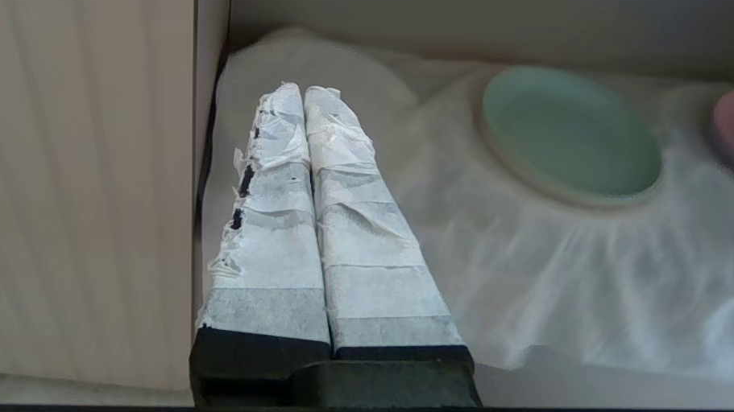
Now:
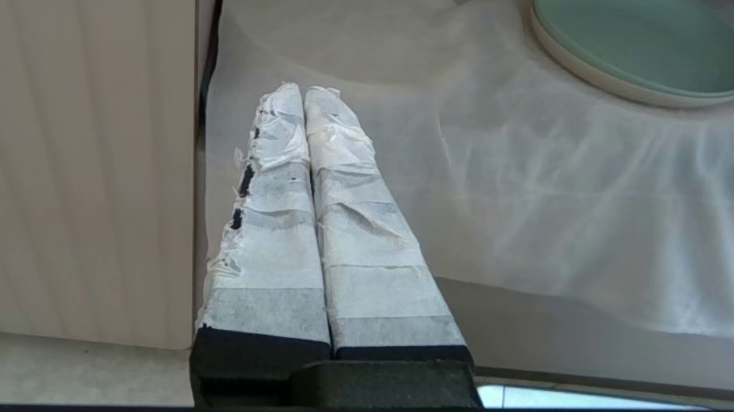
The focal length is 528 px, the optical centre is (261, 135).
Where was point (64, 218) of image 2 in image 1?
[82, 291]
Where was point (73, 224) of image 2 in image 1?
[90, 295]
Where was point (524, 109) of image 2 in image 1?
[468, 206]
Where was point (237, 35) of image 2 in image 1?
[229, 142]
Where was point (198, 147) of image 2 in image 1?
[197, 240]
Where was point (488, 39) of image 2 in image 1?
[443, 139]
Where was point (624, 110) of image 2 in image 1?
[550, 209]
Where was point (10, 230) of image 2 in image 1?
[36, 299]
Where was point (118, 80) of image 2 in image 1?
[132, 197]
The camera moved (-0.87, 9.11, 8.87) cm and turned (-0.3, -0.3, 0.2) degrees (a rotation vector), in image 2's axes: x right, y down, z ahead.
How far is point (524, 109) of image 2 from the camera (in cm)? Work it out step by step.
In image 1: (468, 206)
Lens distortion: small
With the camera's turn undone = (468, 206) rotated by (0.3, 0.3, -0.2) degrees = (471, 203)
Disparity in y = 203 - 109 = 94 px
Pixels from centre = 203 - 135 = 68 px
Depth = (focal length * move down - pixels from centre * move ahead) / disparity = (528 * 9.11 - 68 * 8.87) / 94 = (4810.08 - 603.16) / 94 = 4206.92 / 94 = 44.8 cm
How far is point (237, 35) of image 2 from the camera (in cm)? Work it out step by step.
In image 1: (229, 142)
Lens distortion: small
With the camera's turn undone = (229, 142) rotated by (0.3, 0.3, -0.2) degrees = (232, 139)
Disparity in y = 139 - 35 = 104 px
Pixels from centre = 139 - 135 = 4 px
Depth = (focal length * move down - pixels from centre * move ahead) / disparity = (528 * 9.11 - 4 * 8.87) / 104 = (4810.08 - 35.48) / 104 = 4774.6 / 104 = 45.9 cm
